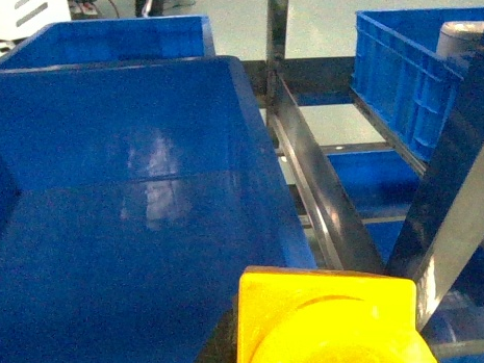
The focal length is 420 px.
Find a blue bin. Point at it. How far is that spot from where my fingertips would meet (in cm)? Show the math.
Where the fingertips would meet: at (302, 325), depth: about 10.0 cm
Blue bin: at (91, 41), depth: about 87.2 cm
Ahead = object depth - fingertip depth = 87.2 - 10.0 = 77.2 cm
Right of the fingertips: about -37.0 cm
Down from the fingertips: about -41.4 cm
Total distance = sqrt(ahead^2 + right^2 + down^2) = sqrt(77.2^2 + (-37.0)^2 + (-41.4)^2) = 95.1 cm
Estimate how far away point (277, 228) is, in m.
0.29
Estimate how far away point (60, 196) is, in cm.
59.2
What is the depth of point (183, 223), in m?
0.55
